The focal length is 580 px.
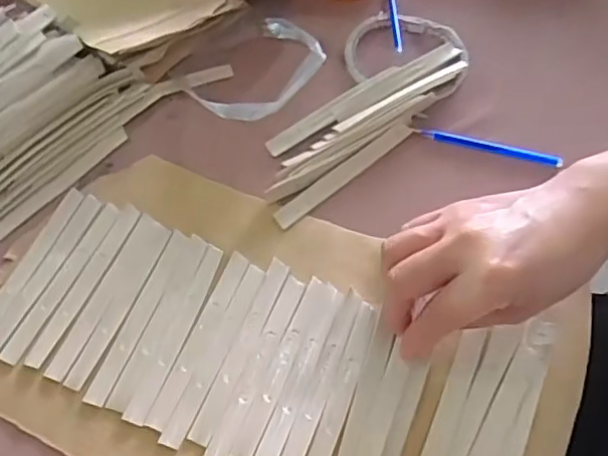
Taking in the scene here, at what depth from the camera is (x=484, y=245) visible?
296mm

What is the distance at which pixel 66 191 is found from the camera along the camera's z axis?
40.3 centimetres

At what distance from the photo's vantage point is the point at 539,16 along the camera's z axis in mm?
479

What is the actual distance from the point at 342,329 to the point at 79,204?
19.8 centimetres

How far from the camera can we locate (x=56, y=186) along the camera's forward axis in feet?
1.330

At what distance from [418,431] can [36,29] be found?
382 millimetres

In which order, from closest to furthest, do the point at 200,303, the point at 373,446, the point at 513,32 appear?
the point at 373,446
the point at 200,303
the point at 513,32

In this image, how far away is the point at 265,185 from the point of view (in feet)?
1.320

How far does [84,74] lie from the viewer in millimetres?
429

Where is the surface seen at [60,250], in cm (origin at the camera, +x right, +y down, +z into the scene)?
(-16.0, 1.5, 38.2)

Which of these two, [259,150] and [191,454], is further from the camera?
[259,150]

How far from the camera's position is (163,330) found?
355 millimetres

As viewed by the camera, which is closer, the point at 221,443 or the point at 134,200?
the point at 221,443

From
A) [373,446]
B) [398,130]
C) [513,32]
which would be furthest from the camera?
[513,32]

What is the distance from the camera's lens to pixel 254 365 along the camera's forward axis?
344 millimetres

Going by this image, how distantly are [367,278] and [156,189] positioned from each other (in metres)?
0.156

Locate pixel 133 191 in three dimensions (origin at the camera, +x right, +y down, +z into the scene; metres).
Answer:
(-0.117, -0.025, 0.399)

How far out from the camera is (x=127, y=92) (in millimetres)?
431

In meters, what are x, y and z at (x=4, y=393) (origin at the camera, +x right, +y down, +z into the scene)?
(-0.175, 0.097, 0.339)

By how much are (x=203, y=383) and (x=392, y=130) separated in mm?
215

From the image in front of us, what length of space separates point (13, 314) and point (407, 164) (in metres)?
0.276

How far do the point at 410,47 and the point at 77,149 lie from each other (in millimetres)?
265
